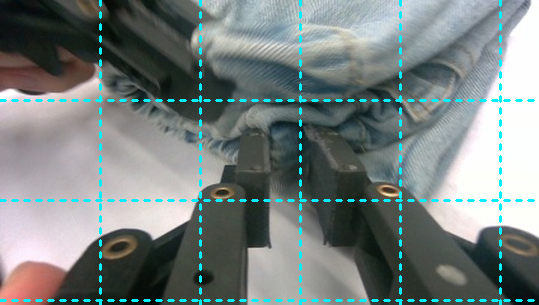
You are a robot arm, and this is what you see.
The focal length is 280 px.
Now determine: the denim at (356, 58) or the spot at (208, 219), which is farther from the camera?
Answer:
The denim at (356, 58)
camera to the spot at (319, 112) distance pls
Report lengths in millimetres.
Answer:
96mm
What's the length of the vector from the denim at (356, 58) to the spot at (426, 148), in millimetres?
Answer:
42mm
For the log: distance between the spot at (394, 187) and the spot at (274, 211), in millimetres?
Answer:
56mm
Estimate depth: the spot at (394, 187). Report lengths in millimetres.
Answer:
76mm
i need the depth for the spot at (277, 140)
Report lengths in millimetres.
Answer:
98mm
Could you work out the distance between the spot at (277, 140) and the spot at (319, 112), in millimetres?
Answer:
18mm
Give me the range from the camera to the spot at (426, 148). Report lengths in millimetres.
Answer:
102mm
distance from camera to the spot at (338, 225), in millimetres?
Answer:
81mm
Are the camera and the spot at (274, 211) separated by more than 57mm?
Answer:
Yes
